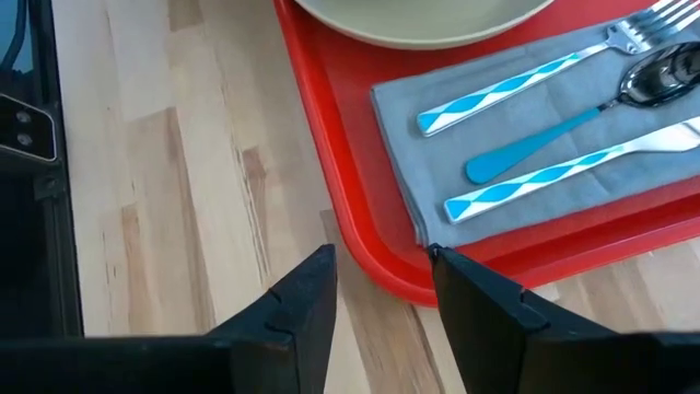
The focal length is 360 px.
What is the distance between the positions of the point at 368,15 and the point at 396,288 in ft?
0.665

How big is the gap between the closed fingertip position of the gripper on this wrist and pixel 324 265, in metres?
0.027

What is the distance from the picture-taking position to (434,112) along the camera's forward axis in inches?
9.42

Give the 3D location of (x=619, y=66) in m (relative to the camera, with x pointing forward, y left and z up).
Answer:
(0.237, -0.178, 0.089)

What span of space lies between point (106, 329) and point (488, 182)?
0.277 metres

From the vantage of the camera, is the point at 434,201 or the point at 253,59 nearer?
the point at 434,201

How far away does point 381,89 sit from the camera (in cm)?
24.8

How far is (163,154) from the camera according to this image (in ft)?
0.887

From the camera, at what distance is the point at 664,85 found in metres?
0.227

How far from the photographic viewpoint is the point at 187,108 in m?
0.278

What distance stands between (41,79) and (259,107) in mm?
196

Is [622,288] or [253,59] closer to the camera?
[622,288]

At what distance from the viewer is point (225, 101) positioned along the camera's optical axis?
276 mm

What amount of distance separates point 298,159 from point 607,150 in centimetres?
20.3

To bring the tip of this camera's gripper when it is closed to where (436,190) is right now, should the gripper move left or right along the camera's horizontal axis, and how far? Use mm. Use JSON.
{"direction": "right", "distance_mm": 43}

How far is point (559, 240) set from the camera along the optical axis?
0.221m

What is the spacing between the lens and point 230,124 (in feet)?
0.888

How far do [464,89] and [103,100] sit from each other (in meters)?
0.285

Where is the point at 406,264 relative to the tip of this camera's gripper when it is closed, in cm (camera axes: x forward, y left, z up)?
(12.0, -2.3, -2.4)

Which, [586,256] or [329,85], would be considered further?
[329,85]

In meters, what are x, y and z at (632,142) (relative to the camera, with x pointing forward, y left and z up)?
(0.219, -0.173, 0.035)

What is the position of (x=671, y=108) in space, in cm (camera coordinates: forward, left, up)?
(22.4, -20.1, 5.7)

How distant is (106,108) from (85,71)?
44mm

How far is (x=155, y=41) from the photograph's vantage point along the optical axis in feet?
0.973

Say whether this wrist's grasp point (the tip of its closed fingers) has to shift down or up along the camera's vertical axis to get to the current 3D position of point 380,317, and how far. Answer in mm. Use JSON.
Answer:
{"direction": "down", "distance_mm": 58}
